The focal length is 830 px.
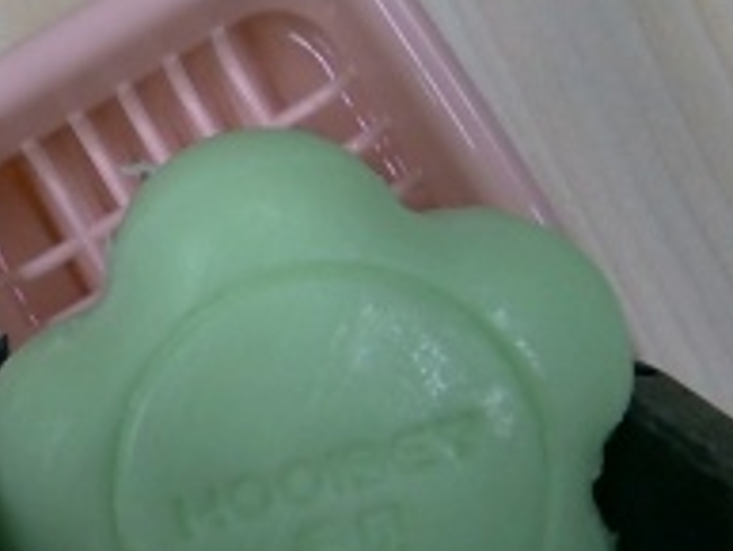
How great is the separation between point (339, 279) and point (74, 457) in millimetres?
27

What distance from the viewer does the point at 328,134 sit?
135mm

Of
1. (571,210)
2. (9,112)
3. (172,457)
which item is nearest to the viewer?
(172,457)

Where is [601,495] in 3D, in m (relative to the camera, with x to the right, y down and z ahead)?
(0.023, 0.022, 0.088)

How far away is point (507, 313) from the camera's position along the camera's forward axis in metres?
0.08

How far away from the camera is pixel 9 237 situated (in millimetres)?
121

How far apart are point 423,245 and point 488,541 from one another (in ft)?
0.09

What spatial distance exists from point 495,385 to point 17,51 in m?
0.09

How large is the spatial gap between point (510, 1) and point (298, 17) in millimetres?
51

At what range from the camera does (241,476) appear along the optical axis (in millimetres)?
67

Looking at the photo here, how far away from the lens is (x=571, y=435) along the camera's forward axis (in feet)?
0.26

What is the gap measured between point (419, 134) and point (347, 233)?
0.06m

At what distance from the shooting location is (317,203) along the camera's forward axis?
0.238ft

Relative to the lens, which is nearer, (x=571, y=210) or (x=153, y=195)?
(x=153, y=195)

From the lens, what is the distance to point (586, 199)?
0.532 ft

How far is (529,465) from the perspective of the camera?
7.4 centimetres

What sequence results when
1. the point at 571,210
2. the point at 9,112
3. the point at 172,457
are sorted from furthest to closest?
the point at 571,210 > the point at 9,112 > the point at 172,457

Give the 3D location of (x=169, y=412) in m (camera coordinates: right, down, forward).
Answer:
(-0.016, 0.011, 0.067)

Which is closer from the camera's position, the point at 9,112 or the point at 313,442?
the point at 313,442

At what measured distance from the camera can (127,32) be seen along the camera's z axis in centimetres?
11.9

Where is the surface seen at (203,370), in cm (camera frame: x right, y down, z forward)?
(-1.3, 0.8, 6.7)
